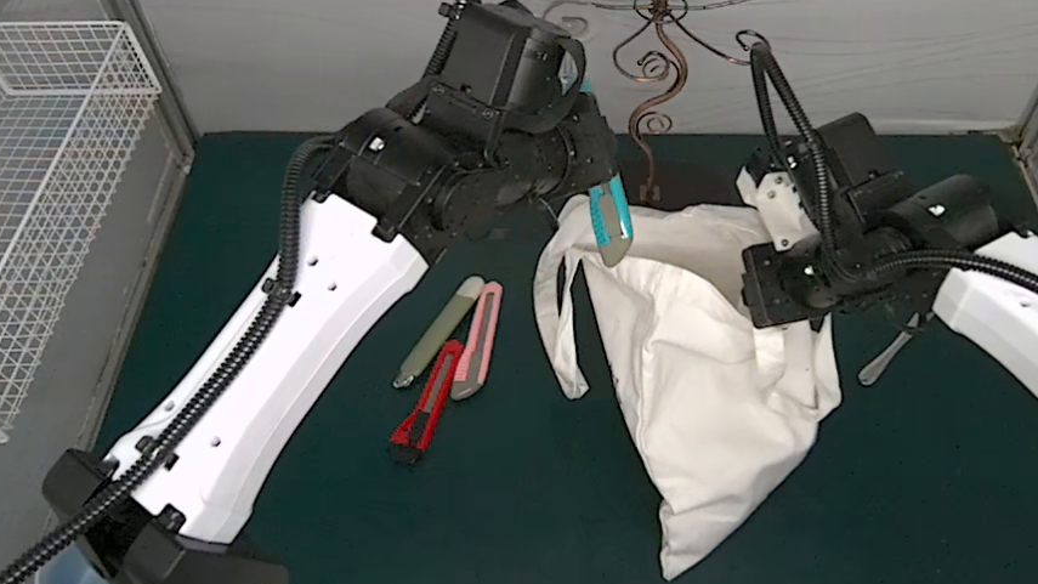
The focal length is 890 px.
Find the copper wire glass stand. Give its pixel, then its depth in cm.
(658, 43), 95.5 cm
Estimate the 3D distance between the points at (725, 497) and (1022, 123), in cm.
77.8
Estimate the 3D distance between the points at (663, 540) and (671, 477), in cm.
9.1
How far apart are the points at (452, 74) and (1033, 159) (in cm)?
105.5
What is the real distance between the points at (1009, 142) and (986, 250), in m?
0.832
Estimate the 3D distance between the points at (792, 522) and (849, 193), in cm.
42.6
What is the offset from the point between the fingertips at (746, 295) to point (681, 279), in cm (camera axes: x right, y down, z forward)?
-6.6, -1.8, -5.7
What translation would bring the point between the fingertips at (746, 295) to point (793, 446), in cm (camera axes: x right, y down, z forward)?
4.9, 14.4, 2.2
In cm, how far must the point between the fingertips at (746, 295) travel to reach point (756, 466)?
15.8
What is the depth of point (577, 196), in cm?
64.2
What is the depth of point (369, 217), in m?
0.472
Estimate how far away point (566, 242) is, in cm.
84.6
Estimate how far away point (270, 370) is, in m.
0.448
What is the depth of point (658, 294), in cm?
76.3
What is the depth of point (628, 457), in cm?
80.3
